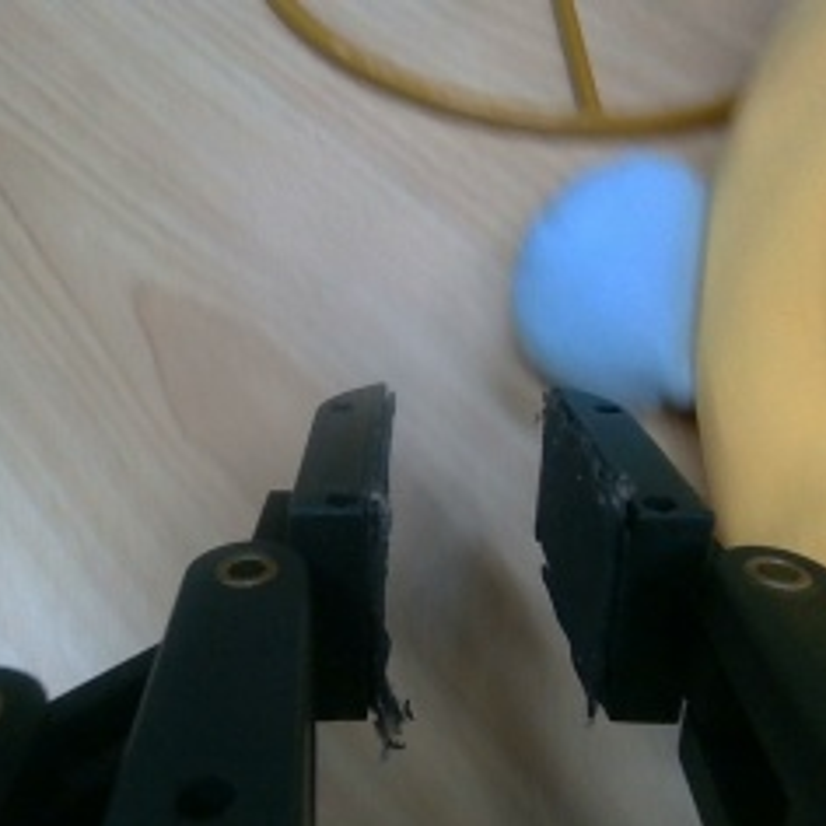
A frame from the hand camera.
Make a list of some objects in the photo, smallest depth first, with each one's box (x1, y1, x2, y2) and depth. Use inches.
light blue object: [514, 154, 707, 410], 5.0 in
yellow cable: [270, 0, 735, 136], 6.6 in

